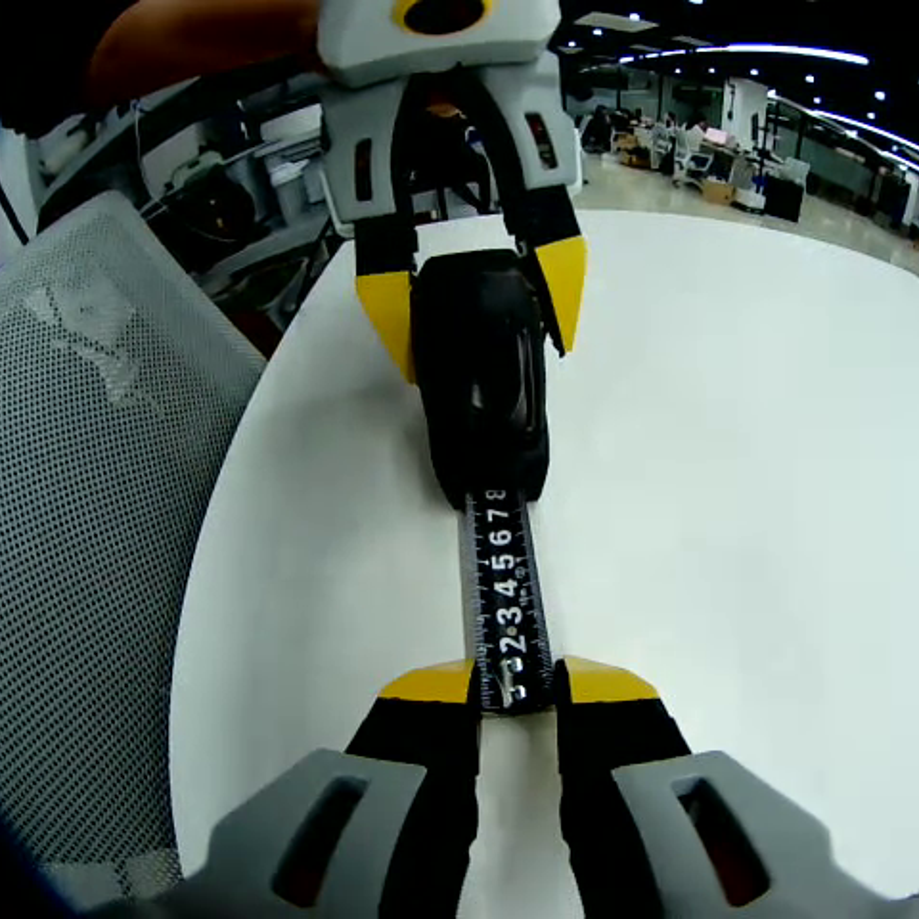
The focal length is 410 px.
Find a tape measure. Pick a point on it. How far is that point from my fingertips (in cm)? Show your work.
Where the fingertips would meet: at (518, 656), depth ≈ 12.5 cm
Tape measure: at (506, 602), depth ≈ 12.8 cm
Forward = object depth − fingertip depth = 12.8 − 12.5 = 0.3 cm
Right of the fingertips ≈ -0.4 cm
Down from the fingertips ≈ -1.9 cm
Distance = √(forward² + right² + down²) = √(0.3² + (-0.4)² + (-1.9)²) = 2.0 cm
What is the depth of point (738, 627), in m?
0.128
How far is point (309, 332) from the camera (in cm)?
28.2
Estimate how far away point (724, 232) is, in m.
0.423
